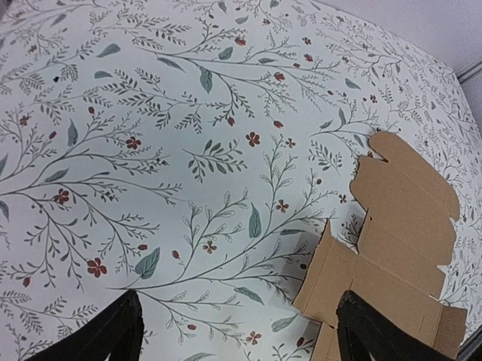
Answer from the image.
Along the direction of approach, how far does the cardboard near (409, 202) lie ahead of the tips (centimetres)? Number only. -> 21.9
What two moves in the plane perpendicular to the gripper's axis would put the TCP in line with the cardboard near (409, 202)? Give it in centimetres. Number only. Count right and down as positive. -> (25.5, 8.7)
